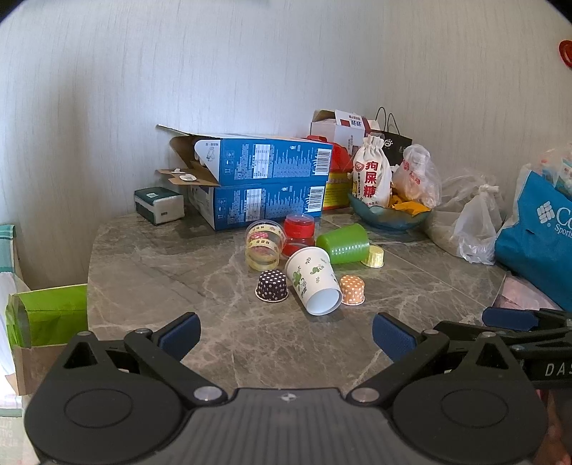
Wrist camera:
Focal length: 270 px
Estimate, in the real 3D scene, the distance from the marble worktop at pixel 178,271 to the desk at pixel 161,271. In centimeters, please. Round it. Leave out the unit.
3
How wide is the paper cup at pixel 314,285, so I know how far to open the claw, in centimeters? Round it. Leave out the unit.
6
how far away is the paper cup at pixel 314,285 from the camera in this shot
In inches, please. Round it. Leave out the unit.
14
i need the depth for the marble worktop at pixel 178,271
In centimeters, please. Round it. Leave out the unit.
43
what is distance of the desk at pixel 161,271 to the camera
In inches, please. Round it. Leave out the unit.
17
